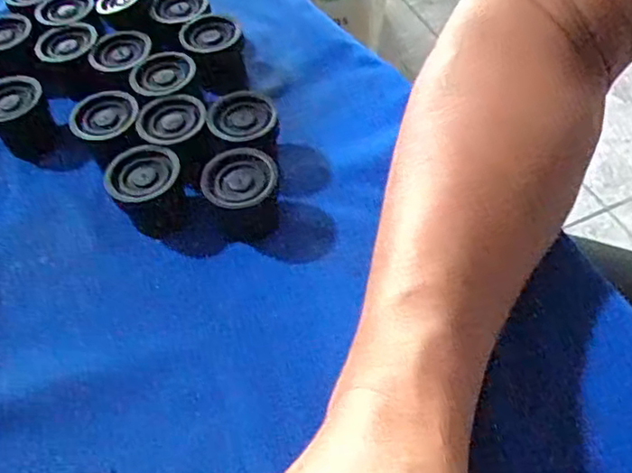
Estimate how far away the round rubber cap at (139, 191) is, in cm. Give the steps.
Edges: (149, 144), (149, 237)
True size ≈ 4.5 cm
Size in pixels = 237 - 144 = 93 px
Focal length ≈ 620 px
Distance = focal length × true size / size in pixels = 620 × 4.5 / 93 = 30.0 cm
